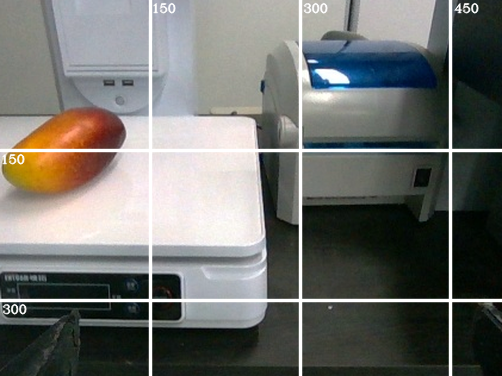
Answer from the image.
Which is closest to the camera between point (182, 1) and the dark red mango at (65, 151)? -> The dark red mango at (65, 151)
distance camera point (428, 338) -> 38.3 centimeters
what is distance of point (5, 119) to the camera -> 57.1 centimeters
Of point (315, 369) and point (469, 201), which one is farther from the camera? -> Point (469, 201)
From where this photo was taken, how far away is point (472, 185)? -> 54.1 centimeters
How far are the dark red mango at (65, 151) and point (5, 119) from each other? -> 25.6 centimeters
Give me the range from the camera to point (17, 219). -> 35.5 centimeters
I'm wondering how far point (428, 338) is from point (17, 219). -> 33.5 centimeters
